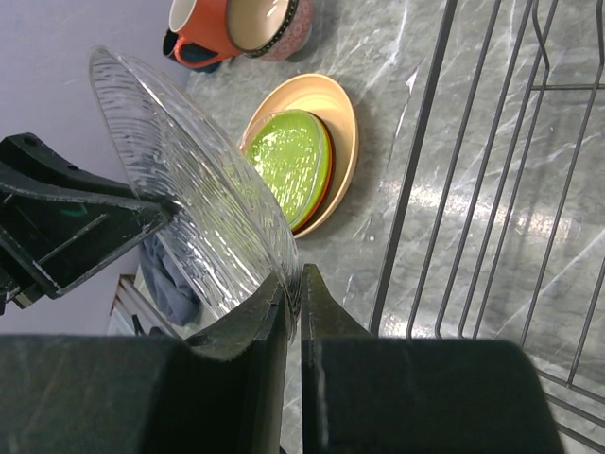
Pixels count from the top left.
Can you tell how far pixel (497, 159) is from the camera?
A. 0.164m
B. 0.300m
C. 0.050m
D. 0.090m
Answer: B. 0.300m
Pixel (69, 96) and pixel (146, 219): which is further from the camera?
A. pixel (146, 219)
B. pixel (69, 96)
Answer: B. pixel (69, 96)
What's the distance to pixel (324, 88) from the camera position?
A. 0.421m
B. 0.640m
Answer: A. 0.421m
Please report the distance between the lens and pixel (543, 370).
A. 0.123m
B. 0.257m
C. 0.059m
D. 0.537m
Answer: B. 0.257m
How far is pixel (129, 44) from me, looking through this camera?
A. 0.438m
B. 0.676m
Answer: B. 0.676m
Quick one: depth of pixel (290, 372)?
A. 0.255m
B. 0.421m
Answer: B. 0.421m
